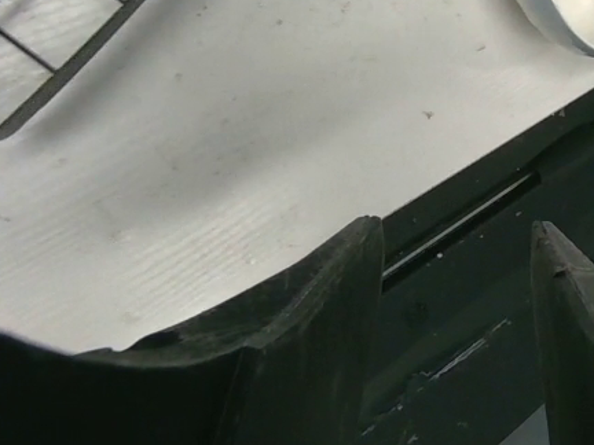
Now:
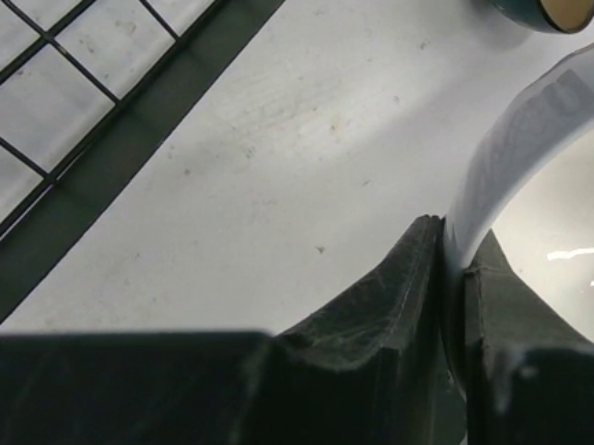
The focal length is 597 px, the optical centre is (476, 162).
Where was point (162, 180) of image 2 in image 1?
[255, 28]
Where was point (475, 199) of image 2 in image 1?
moved
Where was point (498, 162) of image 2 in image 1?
moved
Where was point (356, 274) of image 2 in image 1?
[471, 144]
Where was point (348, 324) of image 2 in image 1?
on the gripper
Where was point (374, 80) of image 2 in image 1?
out of view
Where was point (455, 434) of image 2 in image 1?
on the gripper
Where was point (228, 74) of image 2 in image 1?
out of view
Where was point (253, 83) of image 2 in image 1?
out of view
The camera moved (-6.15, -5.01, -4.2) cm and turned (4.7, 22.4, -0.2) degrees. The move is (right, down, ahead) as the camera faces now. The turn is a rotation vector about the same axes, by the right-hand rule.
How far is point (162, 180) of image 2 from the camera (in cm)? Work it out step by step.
In image 1: (255, 28)
Lens distortion: small
Corrected for the turn = (255, 28) rotated by (-4.7, -22.4, 0.2) degrees = (-67, 49)
Disparity in x = -67 - 162 = -229 px
Pixels from centre = -67 - 476 = -543 px
Depth = (focal length * move right - pixels from centre * move ahead) / disparity = (597 * (-6.15) - (-543) * (-4.2)) / (-229) = (-3671.55 - 2280.6) / (-229) = -5952.15 / (-229) = 26.0 cm
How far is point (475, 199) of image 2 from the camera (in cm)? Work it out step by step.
In image 1: it moved, so can't triangulate
Depth ~ 11.2 cm
